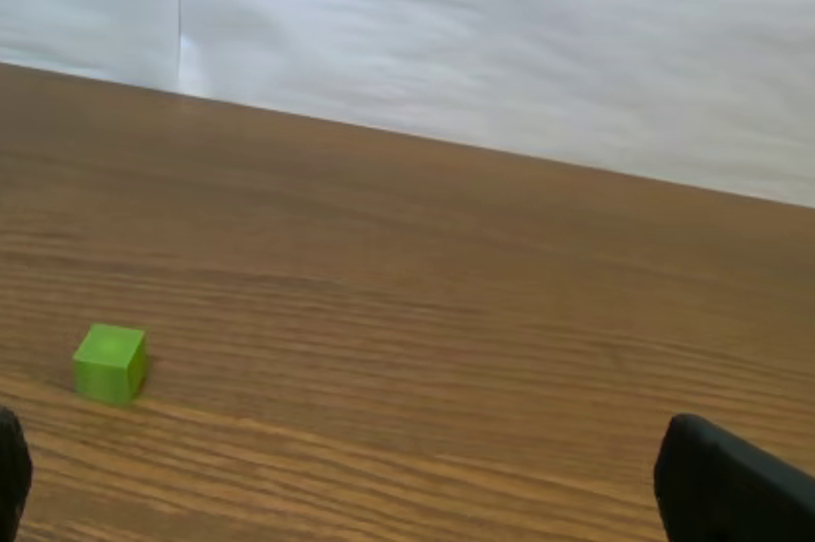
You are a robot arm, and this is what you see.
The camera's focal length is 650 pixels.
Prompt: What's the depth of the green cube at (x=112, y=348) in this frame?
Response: 31 centimetres.

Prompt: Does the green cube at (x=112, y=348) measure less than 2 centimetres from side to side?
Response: No.

